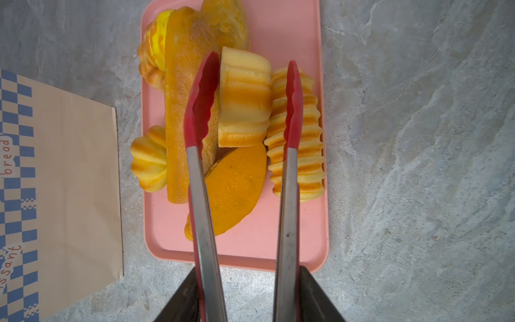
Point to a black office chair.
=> Not in the image.
